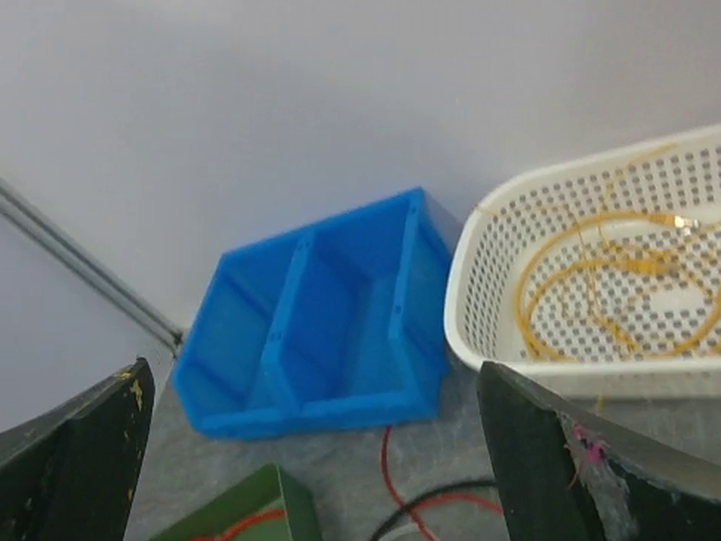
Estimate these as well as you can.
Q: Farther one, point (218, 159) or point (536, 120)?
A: point (218, 159)
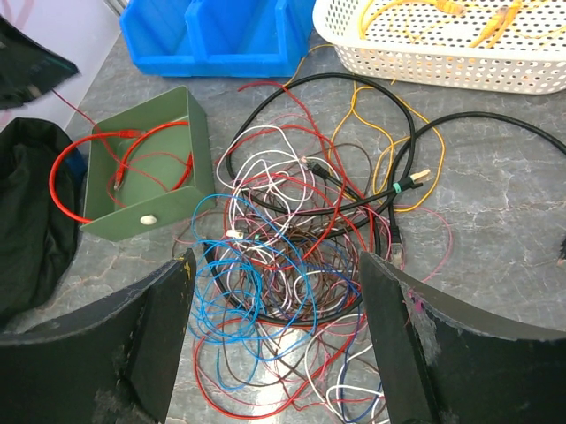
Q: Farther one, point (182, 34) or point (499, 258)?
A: point (182, 34)
